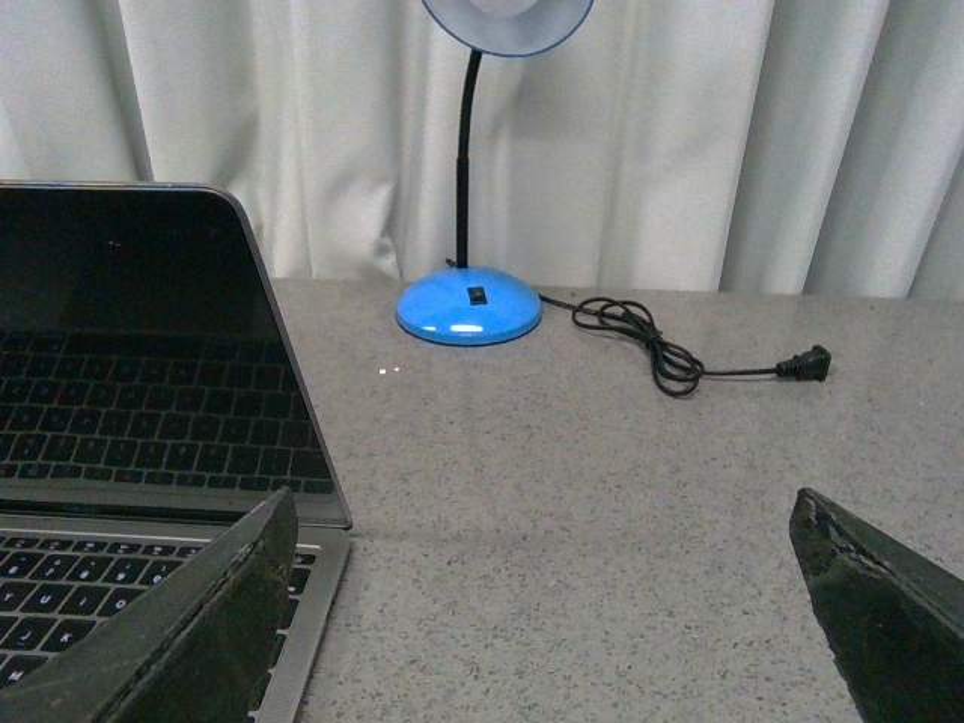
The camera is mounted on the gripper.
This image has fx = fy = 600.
How far ahead of your fingertips is the blue desk lamp at pixel (469, 305), counting only the way the gripper faces? Tell me briefly.
Looks like 42.2 cm.

Would a move to the left bring the gripper in line with the blue desk lamp at pixel (469, 305)?
yes

